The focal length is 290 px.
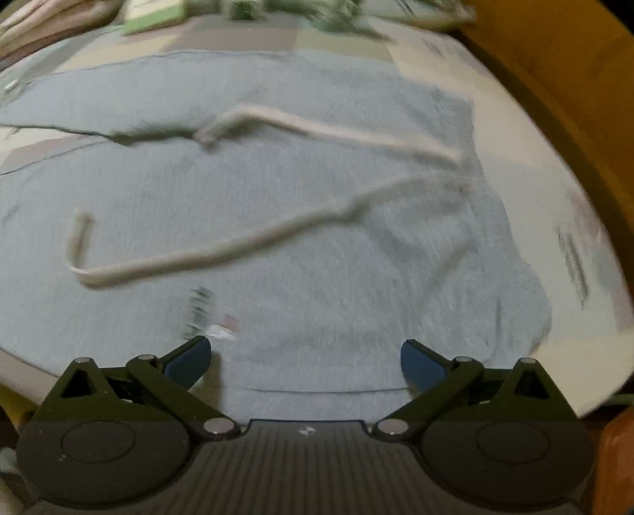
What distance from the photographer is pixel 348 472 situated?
44mm

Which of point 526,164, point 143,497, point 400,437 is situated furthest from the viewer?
point 526,164

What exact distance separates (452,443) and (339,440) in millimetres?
24

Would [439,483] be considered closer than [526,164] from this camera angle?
Yes

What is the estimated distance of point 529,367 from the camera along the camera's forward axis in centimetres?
7.1

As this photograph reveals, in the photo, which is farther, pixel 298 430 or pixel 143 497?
pixel 298 430

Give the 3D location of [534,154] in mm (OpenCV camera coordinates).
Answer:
(393, -205, 371)

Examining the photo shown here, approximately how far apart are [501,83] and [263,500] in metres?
0.983

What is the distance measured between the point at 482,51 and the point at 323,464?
112.3 centimetres

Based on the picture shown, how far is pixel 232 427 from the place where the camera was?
56mm

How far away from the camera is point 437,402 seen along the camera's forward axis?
0.065 m

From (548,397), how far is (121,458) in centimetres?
10.5

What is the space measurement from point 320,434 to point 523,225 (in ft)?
1.060

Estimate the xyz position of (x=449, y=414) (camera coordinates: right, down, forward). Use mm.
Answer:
(32, 33, 57)

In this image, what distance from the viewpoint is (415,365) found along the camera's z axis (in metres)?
0.116

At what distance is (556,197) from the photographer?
31.1 centimetres

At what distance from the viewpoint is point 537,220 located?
0.272 metres

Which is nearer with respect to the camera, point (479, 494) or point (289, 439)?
point (479, 494)

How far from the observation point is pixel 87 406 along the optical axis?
5.1cm

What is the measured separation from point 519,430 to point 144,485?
0.244ft

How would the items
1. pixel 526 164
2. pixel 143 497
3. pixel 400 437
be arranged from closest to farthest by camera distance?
pixel 143 497 → pixel 400 437 → pixel 526 164

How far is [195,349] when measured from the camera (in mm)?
114

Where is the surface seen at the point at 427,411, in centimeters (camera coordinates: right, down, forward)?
(2.9, 3.4, 6.1)
